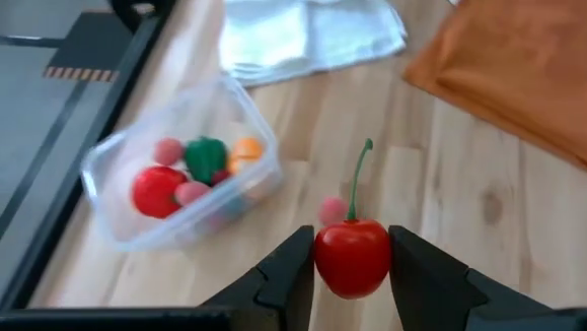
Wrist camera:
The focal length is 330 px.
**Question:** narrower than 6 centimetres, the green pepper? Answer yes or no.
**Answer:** Yes

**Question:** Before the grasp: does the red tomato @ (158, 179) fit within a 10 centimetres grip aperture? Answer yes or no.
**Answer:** Yes

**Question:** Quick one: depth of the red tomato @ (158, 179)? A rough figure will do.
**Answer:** 33 centimetres

